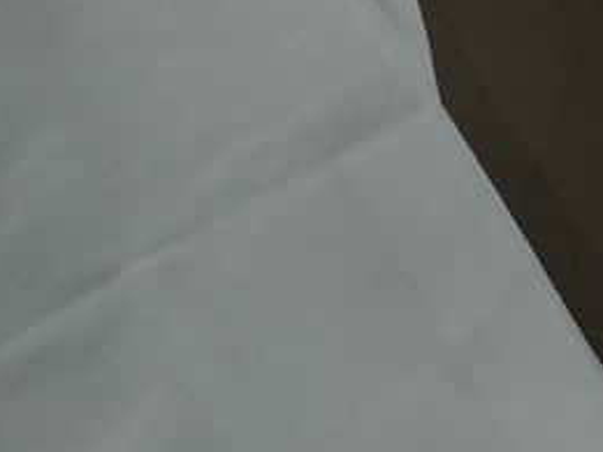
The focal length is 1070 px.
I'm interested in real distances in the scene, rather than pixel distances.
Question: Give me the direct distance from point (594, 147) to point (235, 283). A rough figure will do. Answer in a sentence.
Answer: I'd say 7 cm.

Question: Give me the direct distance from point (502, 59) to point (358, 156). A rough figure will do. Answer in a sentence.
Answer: I'd say 3 cm.

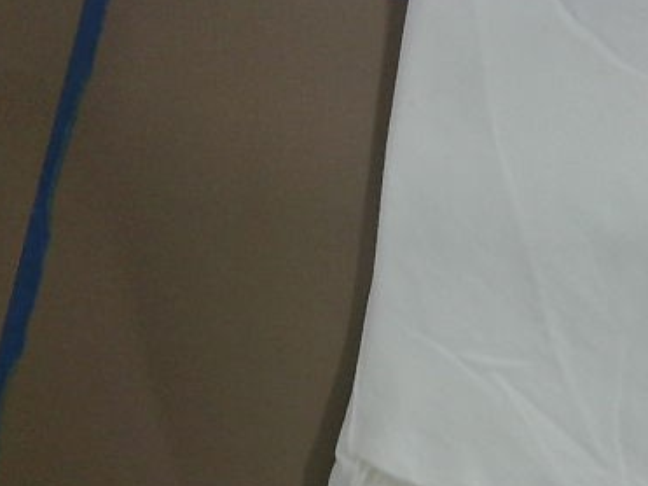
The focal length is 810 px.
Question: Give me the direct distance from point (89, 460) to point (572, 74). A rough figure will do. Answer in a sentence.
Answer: I'd say 26 cm.

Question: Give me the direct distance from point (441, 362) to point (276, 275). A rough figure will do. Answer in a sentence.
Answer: I'd say 8 cm.

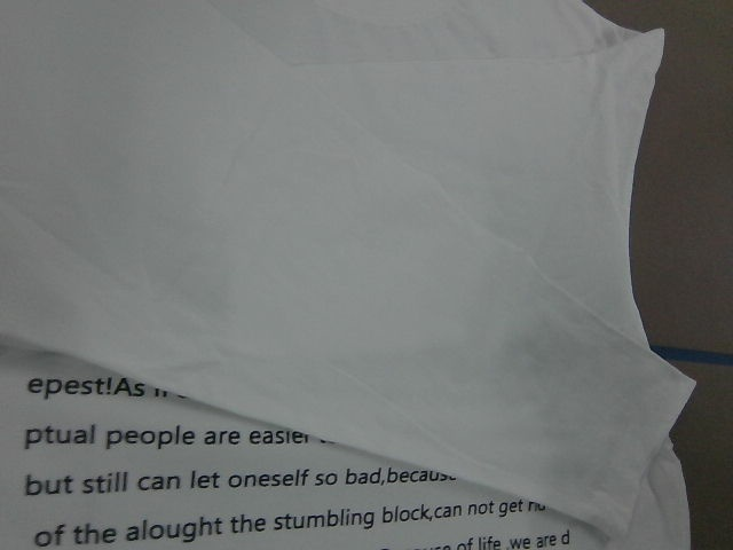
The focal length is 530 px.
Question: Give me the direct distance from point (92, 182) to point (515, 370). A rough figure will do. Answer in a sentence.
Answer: I'd say 27 cm.

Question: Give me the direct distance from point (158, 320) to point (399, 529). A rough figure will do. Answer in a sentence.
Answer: I'd say 18 cm.

